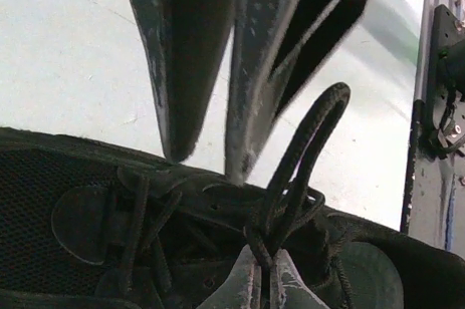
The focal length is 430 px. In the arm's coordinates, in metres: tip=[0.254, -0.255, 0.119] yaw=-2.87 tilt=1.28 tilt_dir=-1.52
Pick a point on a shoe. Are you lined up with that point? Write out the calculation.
Shoe: at (24, 232)
Where the gripper would land, going straight down: (149, 293)
Error right in the image ≈ -0.070 m
Error up in the image ≈ 0.008 m
Image right, in the arm's axes = (cos(yaw), sin(yaw)) = (cos(-2.87), sin(-2.87)) = (-0.963, -0.268)
Image up, in the arm's axes = (-sin(yaw), cos(yaw)) = (0.268, -0.963)
Move = error right × image right + error up × image up = -0.070 × (-0.963, -0.268) + 0.008 × (0.268, -0.963) = (0.070, 0.011) m
Target = tip + move = (0.254, -0.255) + (0.070, 0.011) = (0.324, -0.244) m
Distance to move = √(0.070² + 0.011²) = 0.071 m
Lined up (within 0.02 m)? 0.071 ≥ 0.02, so no
